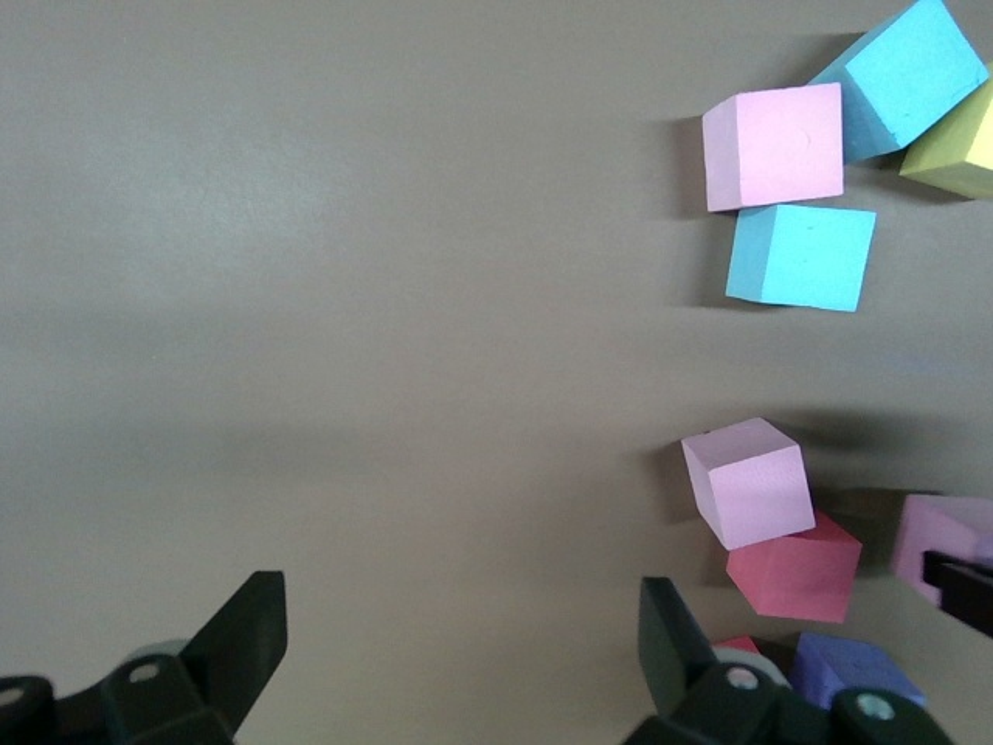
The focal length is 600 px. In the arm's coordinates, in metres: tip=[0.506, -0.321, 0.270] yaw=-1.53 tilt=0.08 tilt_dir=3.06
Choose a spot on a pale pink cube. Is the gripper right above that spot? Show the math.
Pale pink cube: at (953, 526)
Where the gripper would land: (490, 399)
Error right in the picture ≈ 0.282 m
Error up in the picture ≈ -0.068 m
Picture right, in the arm's axes = (cos(yaw), sin(yaw)) = (cos(-1.53), sin(-1.53)) = (0.041, -0.999)
Picture up, in the arm's axes = (-sin(yaw), cos(yaw)) = (0.999, 0.041)
Move = error right * picture right + error up * picture up = 0.282 * (0.041, -0.999) + (-0.068) * (0.999, 0.041) = (-0.056, -0.285) m
Target = tip + move = (0.506, -0.321) + (-0.056, -0.285) = (0.450, -0.606) m
Length of the move = sqrt((-0.056)^2 + (-0.285)^2) = 0.290 m
Lined up (within 0.02 m)? 0.290 >= 0.02, so no
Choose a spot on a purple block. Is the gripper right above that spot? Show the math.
Purple block: at (829, 666)
Where the gripper would land: (490, 399)
Error right in the picture ≈ 0.247 m
Error up in the picture ≈ -0.201 m
Picture right, in the arm's axes = (cos(yaw), sin(yaw)) = (cos(-1.53), sin(-1.53)) = (0.041, -0.999)
Picture up, in the arm's axes = (-sin(yaw), cos(yaw)) = (0.999, 0.041)
Move = error right * picture right + error up * picture up = 0.247 * (0.041, -0.999) + (-0.201) * (0.999, 0.041) = (-0.191, -0.255) m
Target = tip + move = (0.506, -0.321) + (-0.191, -0.255) = (0.315, -0.576) m
Length of the move = sqrt((-0.191)^2 + (-0.255)^2) = 0.319 m
Lined up (within 0.02 m)? 0.319 >= 0.02, so no
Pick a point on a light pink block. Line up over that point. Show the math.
Light pink block: at (770, 140)
Where the gripper would land: (490, 399)
Error right in the picture ≈ 0.167 m
Error up in the picture ≈ 0.162 m
Picture right, in the arm's axes = (cos(yaw), sin(yaw)) = (cos(-1.53), sin(-1.53)) = (0.041, -0.999)
Picture up, in the arm's axes = (-sin(yaw), cos(yaw)) = (0.999, 0.041)
Move = error right * picture right + error up * picture up = 0.167 * (0.041, -0.999) + 0.162 * (0.999, 0.041) = (0.169, -0.160) m
Target = tip + move = (0.506, -0.321) + (0.169, -0.160) = (0.675, -0.481) m
Length of the move = sqrt(0.169^2 + (-0.160)^2) = 0.233 m
Lined up before the move (within 0.02 m)? 0.233 >= 0.02, so no
